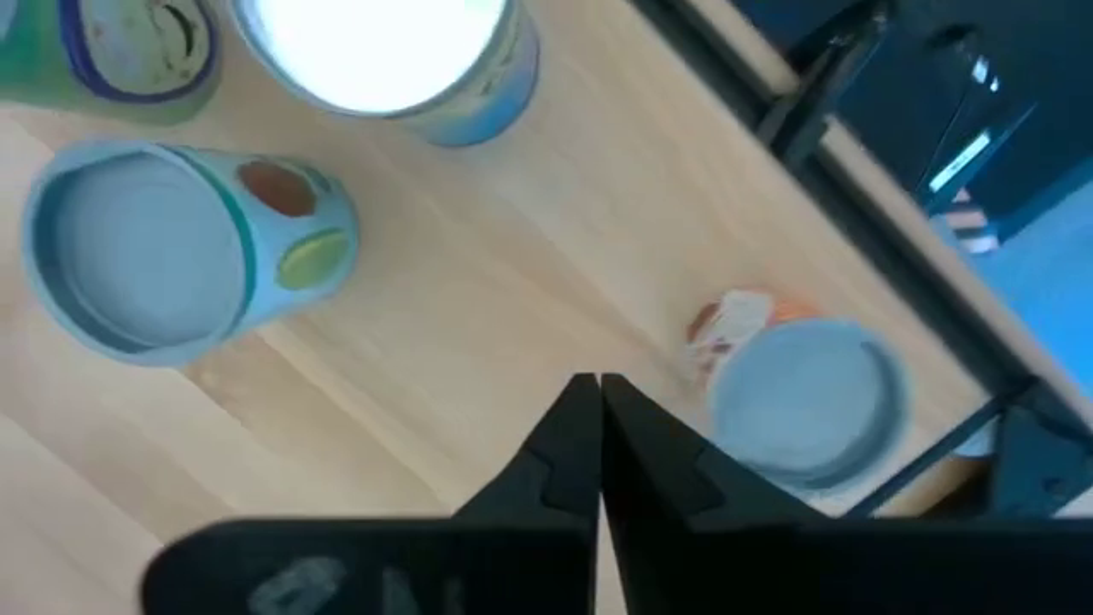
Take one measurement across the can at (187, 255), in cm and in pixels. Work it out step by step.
Real size: about 6.4 cm
Opposite edges: (176, 365), (199, 151)
Size in the image = sqrt((199 - 176)^2 + (365 - 151)^2) = 215 px
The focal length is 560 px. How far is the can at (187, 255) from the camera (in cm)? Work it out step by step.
Distance = focal length * real size / size in the image = 560 * 6.4 / 215 = 16.7 cm
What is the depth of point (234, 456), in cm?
31.0
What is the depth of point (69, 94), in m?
0.178
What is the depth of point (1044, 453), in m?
0.254
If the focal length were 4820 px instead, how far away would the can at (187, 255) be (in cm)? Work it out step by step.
Distance = focal length * real size / size in the image = 4820 * 6.4 / 215 = 143.5 cm
